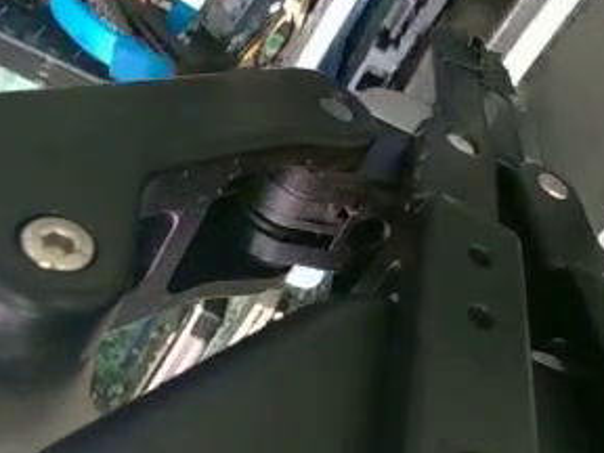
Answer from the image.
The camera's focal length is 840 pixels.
Q1. From the surface at [3, 128], how far is the surface at [332, 412] in millimeters?
A1. 40

Q2. The surface at [3, 128] is how far from the camera in millimeters?
A2. 81

Q3. Estimate how far from the lens the surface at [303, 105] is. Give it in millimeters.
A3. 109

